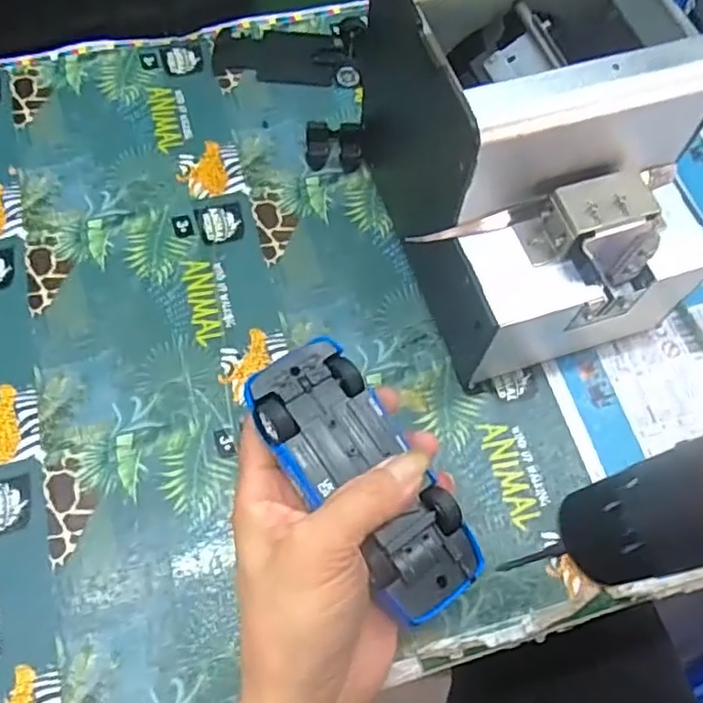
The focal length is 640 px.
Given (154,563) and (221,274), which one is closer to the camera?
(154,563)

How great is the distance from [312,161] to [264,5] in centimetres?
26.2

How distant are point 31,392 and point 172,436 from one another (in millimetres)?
84

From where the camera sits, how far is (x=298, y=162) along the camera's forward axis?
42.7cm

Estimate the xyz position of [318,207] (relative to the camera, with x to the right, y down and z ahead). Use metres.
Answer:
(-0.022, -0.093, 0.413)

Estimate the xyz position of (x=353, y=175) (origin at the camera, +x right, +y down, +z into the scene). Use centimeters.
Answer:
(0.2, -11.7, 42.3)

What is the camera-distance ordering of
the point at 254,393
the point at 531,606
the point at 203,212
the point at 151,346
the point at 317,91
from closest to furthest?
1. the point at 254,393
2. the point at 531,606
3. the point at 151,346
4. the point at 203,212
5. the point at 317,91

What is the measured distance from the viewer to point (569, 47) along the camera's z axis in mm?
344

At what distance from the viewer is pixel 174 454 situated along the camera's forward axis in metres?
0.343

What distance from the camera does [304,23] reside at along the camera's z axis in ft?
1.569

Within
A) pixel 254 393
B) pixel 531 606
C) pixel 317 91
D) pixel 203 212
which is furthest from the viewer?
pixel 317 91

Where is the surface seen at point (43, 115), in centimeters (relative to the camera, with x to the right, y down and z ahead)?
(-20.9, -16.0, 43.4)

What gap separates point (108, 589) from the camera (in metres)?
0.315

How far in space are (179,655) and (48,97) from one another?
37.1cm

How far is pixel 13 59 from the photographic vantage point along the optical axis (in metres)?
0.455

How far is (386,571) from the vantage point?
0.266m

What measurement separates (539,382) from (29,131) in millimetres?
370

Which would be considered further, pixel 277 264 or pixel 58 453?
pixel 277 264

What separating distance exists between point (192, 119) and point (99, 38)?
10.5 cm

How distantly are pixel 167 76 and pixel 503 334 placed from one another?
0.297m

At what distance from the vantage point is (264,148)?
43.1cm

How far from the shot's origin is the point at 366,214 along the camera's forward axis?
41.0 centimetres

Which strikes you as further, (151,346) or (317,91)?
(317,91)
